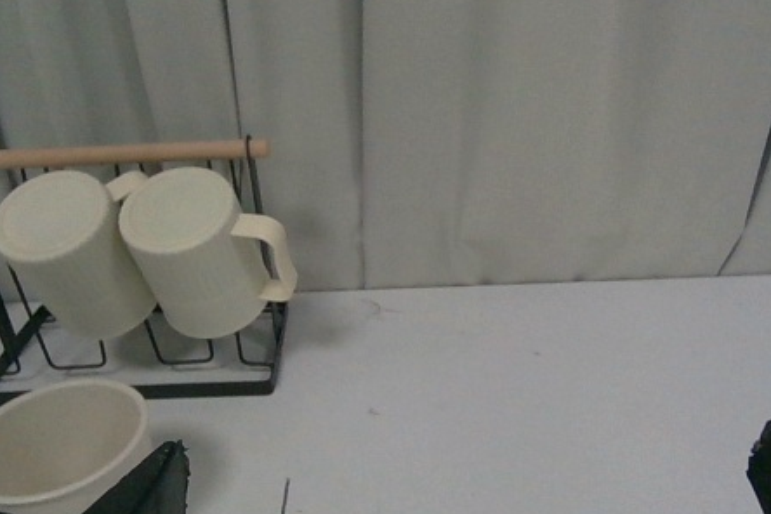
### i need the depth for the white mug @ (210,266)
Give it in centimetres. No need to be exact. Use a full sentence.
In camera coordinates, the white mug @ (210,266) has a depth of 44 cm.

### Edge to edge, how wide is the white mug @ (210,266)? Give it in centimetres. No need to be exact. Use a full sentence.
In reality, the white mug @ (210,266) is 9 cm wide.

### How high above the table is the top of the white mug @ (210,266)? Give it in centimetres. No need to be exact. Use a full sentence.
The top of the white mug @ (210,266) is 17 cm above the table.

